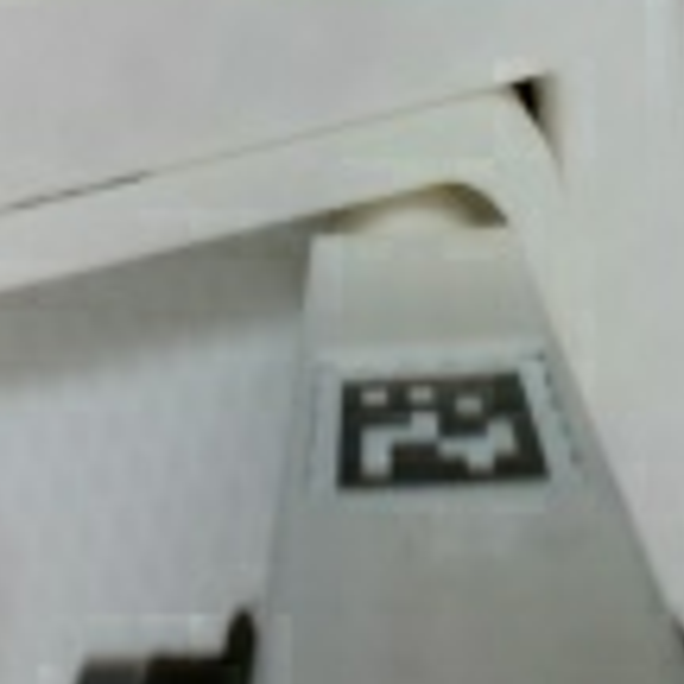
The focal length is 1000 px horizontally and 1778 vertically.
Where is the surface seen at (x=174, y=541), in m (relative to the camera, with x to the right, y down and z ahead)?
(-0.031, 0.020, 0.189)

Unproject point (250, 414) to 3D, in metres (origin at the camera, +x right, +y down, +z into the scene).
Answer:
(-0.017, 0.007, 0.185)

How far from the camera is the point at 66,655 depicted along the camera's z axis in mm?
193

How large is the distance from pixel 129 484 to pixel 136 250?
0.04m

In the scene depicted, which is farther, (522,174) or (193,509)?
(193,509)

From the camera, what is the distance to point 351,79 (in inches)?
5.97

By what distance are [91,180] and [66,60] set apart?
0.01 m

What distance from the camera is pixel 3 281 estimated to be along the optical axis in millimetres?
159

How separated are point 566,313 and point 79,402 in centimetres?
8.8

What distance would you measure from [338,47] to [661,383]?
0.194 ft

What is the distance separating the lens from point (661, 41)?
14.9 cm

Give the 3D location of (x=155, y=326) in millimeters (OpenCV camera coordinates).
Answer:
(-34, -2, 183)

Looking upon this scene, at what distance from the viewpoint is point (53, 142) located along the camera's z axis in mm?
155

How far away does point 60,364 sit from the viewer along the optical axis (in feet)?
0.60

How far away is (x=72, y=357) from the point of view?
7.26 inches

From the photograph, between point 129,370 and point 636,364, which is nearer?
point 636,364

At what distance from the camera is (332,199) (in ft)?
0.51

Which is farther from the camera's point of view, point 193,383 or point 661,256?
point 193,383

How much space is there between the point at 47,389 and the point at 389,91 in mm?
74

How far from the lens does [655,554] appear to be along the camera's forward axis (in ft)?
0.53

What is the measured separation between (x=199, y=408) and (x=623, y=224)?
0.08 metres
